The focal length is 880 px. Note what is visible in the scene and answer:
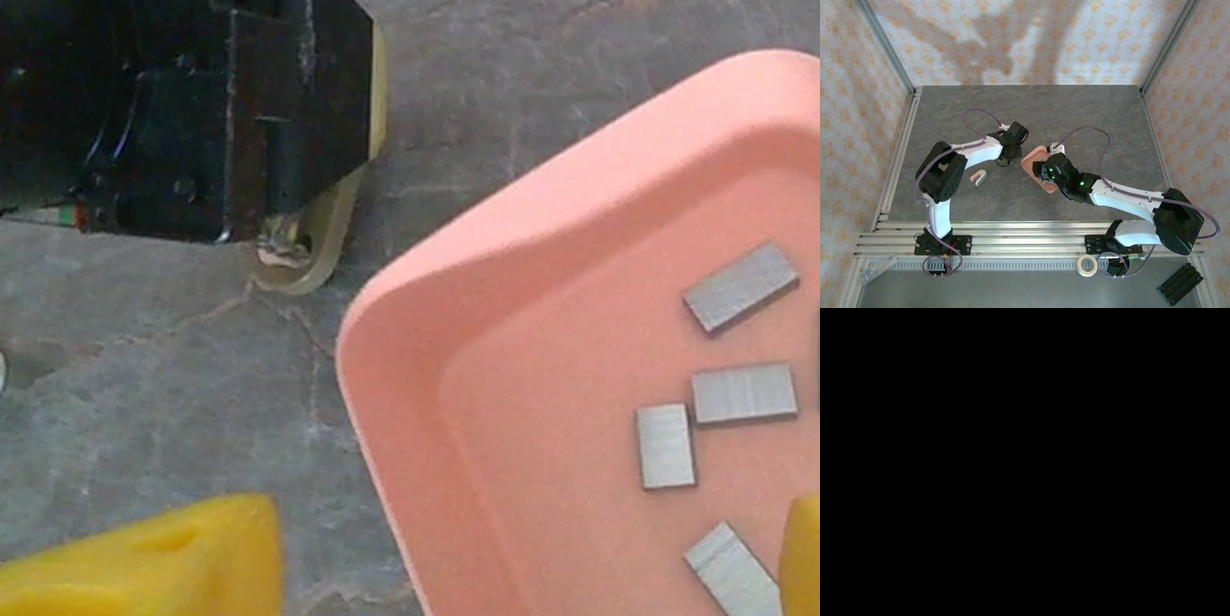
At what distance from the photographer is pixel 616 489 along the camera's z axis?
0.210 metres

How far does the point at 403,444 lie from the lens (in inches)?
8.17

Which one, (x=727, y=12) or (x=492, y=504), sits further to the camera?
(x=727, y=12)

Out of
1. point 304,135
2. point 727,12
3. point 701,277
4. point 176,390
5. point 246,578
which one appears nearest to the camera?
point 246,578

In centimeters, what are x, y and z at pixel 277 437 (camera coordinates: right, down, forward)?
(-3.6, 3.5, 25.6)

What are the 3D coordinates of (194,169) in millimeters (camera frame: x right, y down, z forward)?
(-39, -26, 166)

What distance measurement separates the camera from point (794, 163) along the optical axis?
0.696ft

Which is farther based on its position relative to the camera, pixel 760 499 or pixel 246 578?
pixel 760 499

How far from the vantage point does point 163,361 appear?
282mm

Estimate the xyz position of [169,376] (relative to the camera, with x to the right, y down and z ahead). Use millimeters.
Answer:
(-71, 20, 279)

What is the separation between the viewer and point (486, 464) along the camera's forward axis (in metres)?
0.226

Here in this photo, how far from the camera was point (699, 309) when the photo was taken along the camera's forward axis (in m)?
0.210

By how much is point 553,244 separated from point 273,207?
7.3 cm

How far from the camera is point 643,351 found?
0.218 metres

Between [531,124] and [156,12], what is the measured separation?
12.4cm

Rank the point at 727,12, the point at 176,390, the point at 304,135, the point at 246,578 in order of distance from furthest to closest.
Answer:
the point at 176,390 → the point at 727,12 → the point at 304,135 → the point at 246,578

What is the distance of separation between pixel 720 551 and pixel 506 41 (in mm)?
165

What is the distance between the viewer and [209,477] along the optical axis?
0.853 ft

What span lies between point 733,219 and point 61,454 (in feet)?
0.685

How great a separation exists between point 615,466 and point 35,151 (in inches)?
5.57

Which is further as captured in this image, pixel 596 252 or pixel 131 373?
pixel 131 373

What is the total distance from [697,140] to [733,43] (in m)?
0.053

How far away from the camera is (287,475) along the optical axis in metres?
0.250
